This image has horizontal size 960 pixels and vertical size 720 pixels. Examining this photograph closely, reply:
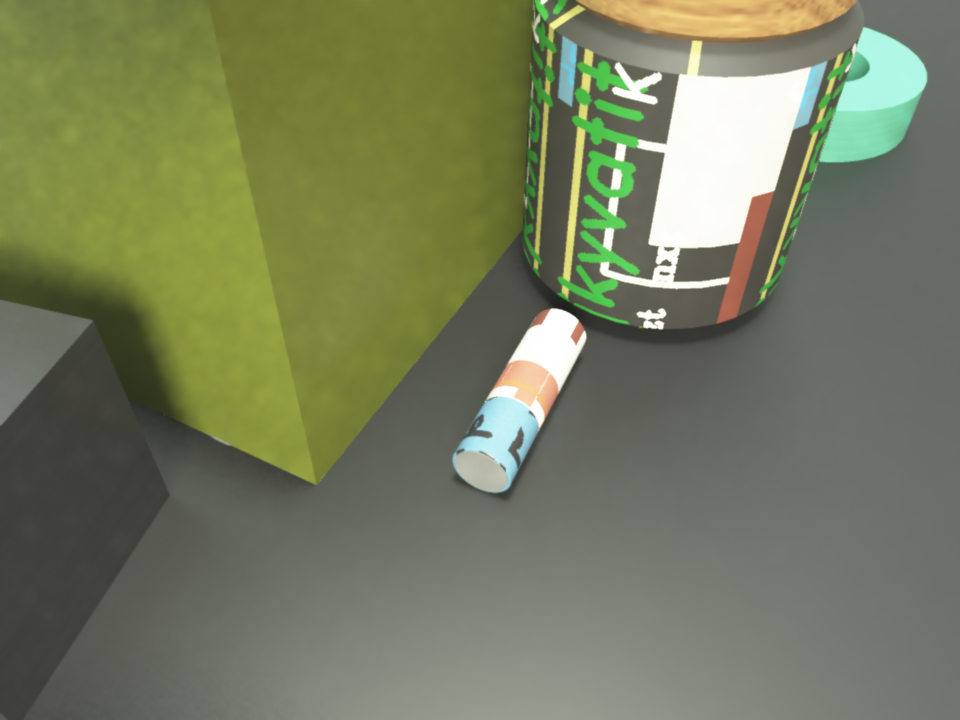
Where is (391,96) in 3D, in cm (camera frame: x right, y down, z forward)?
(-1.7, -5.2, 16.8)

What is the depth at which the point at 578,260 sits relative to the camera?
22.0 centimetres

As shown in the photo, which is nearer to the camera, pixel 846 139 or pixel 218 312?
pixel 218 312

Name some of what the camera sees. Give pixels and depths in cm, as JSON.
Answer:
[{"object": "battery", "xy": [519, 402], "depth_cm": 19.6}]

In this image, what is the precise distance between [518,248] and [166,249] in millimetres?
119

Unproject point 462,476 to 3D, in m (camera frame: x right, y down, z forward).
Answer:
(-0.004, 0.026, 0.195)

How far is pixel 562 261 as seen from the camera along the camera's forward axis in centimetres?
22.5

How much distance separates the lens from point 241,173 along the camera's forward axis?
0.14 meters

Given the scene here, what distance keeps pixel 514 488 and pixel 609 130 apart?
8.3cm

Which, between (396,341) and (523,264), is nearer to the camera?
(396,341)

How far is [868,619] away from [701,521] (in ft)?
0.12

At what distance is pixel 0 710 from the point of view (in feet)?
0.50

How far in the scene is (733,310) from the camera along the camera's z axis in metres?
0.23

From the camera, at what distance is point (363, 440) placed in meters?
0.21

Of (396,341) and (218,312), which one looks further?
(396,341)

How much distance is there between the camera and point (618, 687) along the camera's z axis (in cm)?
16.4

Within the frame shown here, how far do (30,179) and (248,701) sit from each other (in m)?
0.11

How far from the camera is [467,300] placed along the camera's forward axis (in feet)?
0.79
